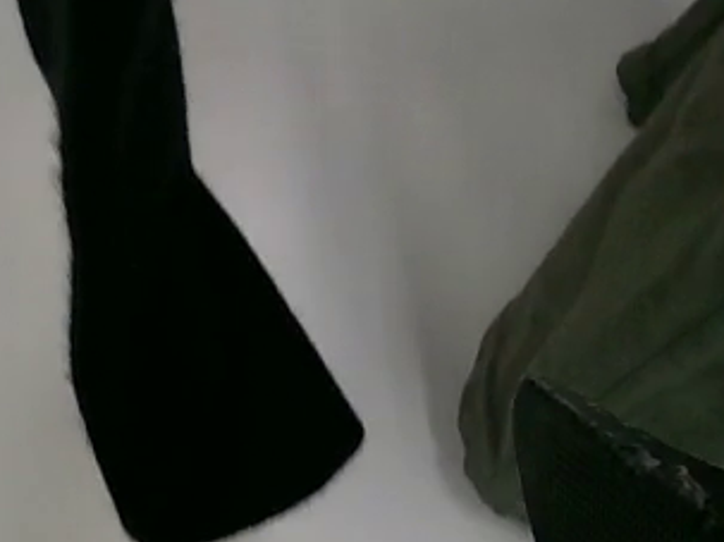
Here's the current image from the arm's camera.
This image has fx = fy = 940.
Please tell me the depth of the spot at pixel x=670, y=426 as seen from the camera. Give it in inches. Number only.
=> 10
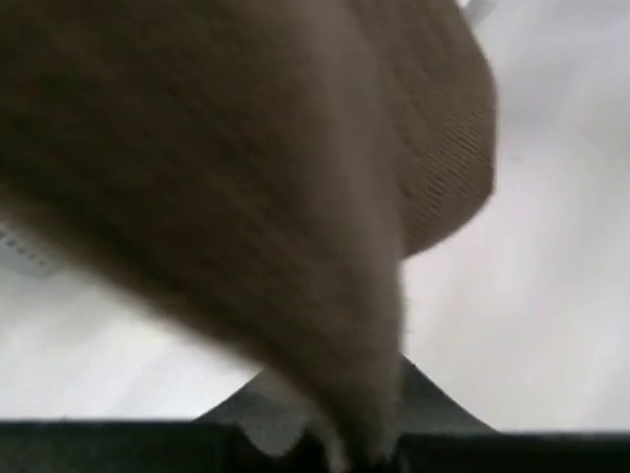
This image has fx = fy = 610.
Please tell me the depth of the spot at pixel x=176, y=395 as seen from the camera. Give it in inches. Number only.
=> 16
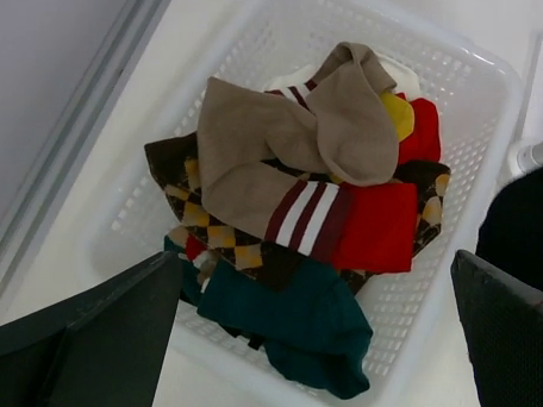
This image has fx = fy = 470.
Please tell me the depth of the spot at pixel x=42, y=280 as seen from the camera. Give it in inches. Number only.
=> 18
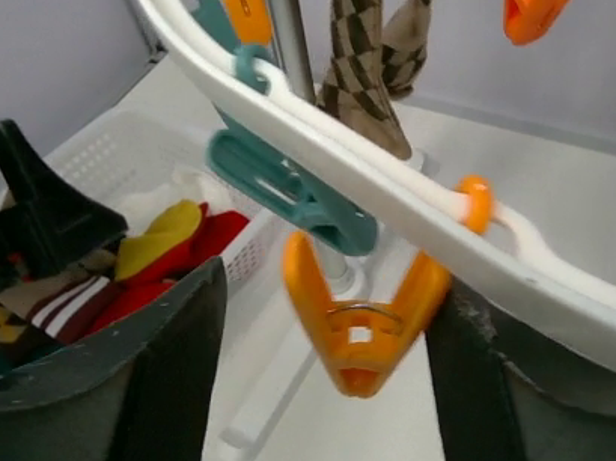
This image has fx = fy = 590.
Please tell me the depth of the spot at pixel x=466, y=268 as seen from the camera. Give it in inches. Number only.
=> 4
